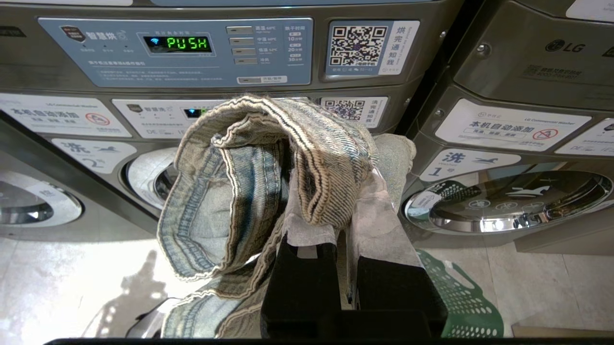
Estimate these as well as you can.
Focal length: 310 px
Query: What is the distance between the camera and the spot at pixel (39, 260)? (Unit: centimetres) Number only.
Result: 129
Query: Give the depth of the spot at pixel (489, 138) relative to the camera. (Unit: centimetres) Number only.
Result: 52
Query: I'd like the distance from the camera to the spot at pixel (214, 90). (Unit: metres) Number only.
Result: 0.42
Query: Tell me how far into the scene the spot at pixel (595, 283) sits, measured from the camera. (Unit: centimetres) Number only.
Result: 131
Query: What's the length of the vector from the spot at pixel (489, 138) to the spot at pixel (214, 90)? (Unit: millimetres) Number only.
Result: 445
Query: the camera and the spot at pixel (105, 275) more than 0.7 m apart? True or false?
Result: True.
